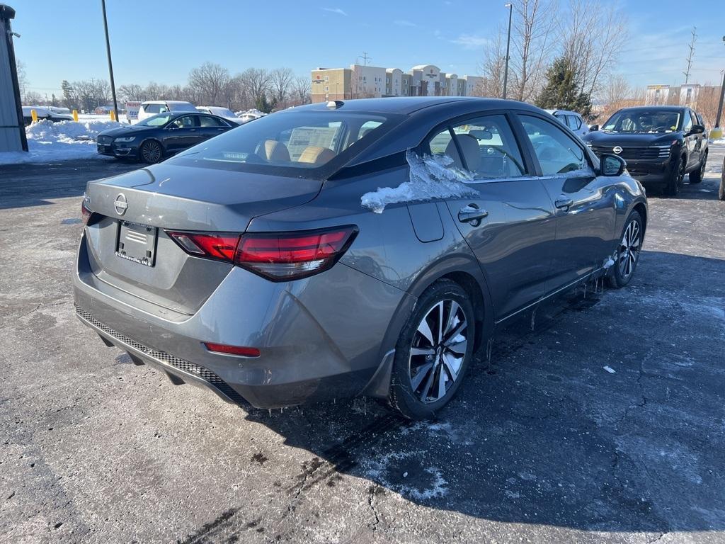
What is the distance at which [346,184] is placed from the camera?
2.56 meters

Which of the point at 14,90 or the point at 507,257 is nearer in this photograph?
the point at 507,257

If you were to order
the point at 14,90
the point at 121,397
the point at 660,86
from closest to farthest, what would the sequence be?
the point at 121,397
the point at 14,90
the point at 660,86

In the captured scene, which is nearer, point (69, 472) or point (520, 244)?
point (69, 472)

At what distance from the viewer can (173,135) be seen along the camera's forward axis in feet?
57.5

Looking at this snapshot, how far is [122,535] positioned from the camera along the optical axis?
224 centimetres

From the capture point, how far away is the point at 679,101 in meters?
60.4

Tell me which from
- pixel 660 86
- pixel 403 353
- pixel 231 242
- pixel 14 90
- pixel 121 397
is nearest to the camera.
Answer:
pixel 231 242

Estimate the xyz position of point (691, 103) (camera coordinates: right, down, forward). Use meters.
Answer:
(32.11, -16.42, 53.88)

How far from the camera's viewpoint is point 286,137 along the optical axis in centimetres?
328

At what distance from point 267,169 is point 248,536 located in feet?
5.52

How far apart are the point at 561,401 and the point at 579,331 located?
126cm

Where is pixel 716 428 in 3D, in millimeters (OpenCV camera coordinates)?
(1960, 864, 3053)

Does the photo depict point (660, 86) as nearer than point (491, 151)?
No

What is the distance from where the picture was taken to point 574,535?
227 centimetres

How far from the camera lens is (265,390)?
2332 mm

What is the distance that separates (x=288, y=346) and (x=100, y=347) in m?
2.32

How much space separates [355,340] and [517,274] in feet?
4.86

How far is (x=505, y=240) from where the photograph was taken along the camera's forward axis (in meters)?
3.31

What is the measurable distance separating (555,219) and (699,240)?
200 inches

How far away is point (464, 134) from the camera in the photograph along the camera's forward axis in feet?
10.8

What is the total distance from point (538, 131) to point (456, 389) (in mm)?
2022

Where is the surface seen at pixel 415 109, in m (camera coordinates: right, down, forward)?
(0.31, -0.95, 3.22)
